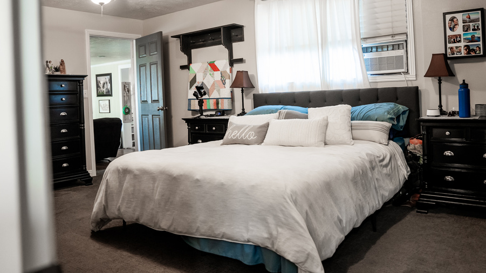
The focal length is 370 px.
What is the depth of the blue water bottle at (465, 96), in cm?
335.0
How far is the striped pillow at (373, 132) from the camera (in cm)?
345.1
